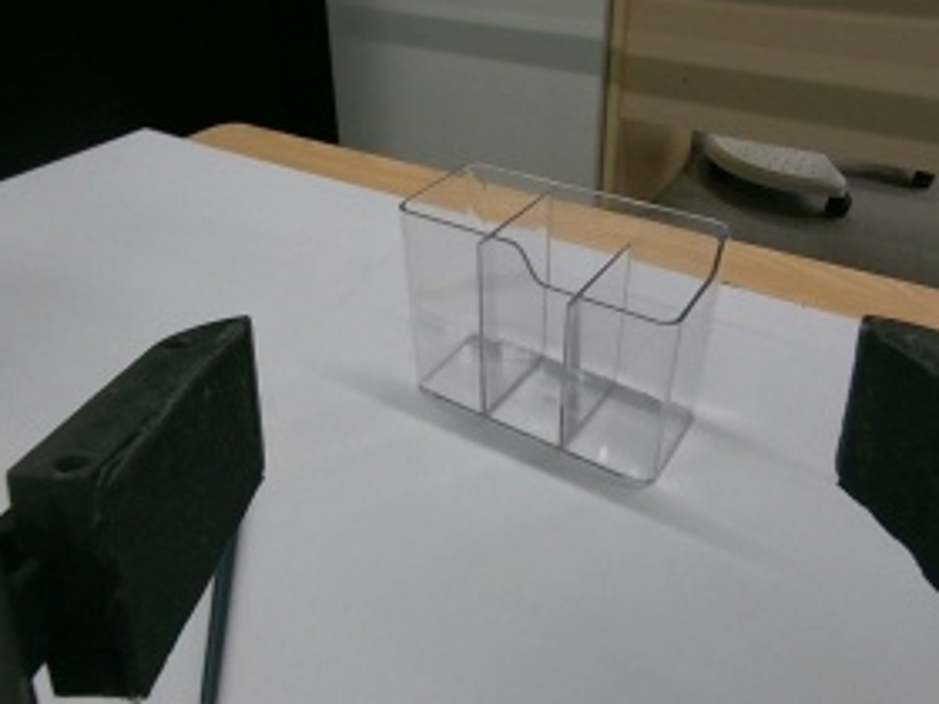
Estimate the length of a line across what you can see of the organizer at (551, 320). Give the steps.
Physical span ≈ 11.1 cm
Edges: (518, 427), (576, 189)
Span in the image = √((576 − 518)² + (427 − 189)²) = 245 px
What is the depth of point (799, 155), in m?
1.870
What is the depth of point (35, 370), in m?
0.385
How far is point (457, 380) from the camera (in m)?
0.346
